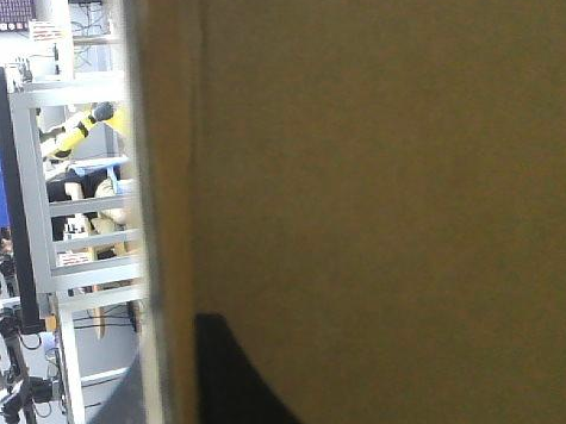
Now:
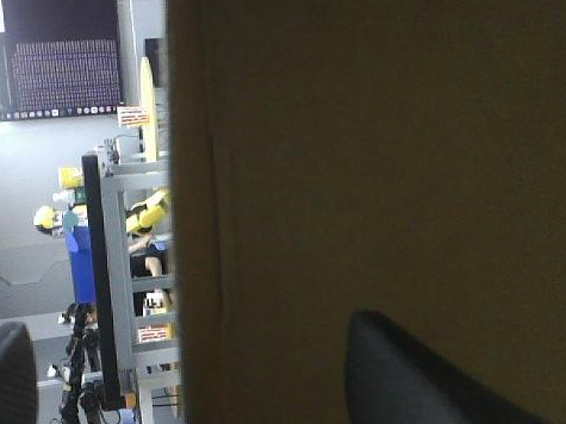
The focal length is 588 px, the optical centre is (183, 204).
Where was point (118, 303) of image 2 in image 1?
[34, 227]
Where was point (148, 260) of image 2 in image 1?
[68, 185]
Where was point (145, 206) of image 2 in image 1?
[63, 129]
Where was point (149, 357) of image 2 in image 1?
[70, 280]
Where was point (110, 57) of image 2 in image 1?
out of view
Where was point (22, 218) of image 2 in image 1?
out of view
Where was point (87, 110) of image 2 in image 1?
out of view
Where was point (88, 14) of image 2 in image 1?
out of view
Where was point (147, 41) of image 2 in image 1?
out of view
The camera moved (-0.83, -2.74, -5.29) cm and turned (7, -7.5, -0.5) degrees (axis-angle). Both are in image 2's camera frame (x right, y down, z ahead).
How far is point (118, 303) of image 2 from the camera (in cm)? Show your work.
Match in image 1: (34, 227)
Lens distortion: small
Corrected for the turn = (34, 227) rotated by (-7, 7.5, 0.5) degrees = (112, 297)
Parallax in x = 112 − 118 = -6 px, too small to triangulate
Depth ≈ 165.8 cm
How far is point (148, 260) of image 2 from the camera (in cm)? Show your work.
Match in image 1: (68, 185)
Lens distortion: small
Corrected for the turn = (68, 185) rotated by (-7, 7.5, 0.5) degrees = (146, 256)
Parallax in y = 256 − 260 = -4 px, too small to triangulate
Depth ≈ 343.6 cm
